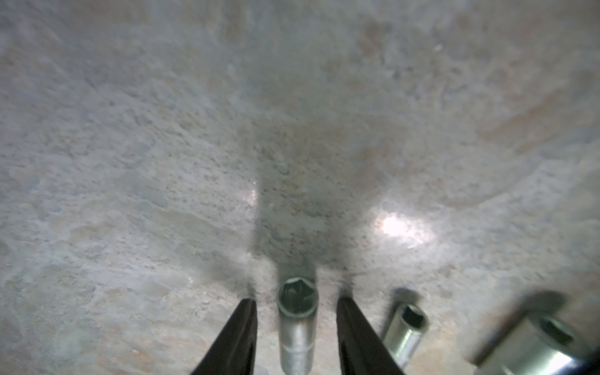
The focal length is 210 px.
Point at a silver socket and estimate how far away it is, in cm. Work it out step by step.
Location: (296, 324)
Endpoints: (279, 324), (315, 327)
Apparent size = √((315 - 279)² + (327 - 324)²) = 36 px
True size ≈ 1.5 cm
Distance = focal length · true size / apparent size = 210 · 1.5 / 36 = 8.8 cm
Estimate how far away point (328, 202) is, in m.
0.070
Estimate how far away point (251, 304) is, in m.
0.091
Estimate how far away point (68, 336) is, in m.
0.136
